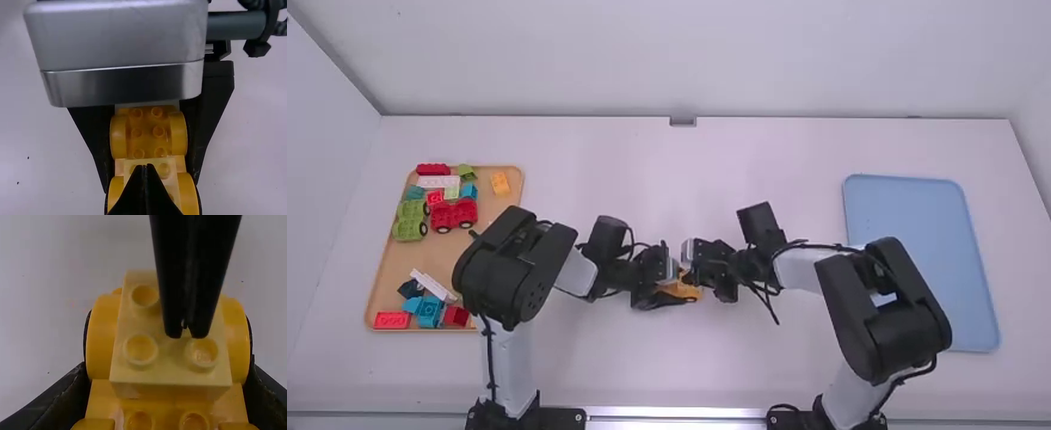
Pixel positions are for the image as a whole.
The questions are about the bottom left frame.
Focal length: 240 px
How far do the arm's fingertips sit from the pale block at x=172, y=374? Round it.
3 centimetres.

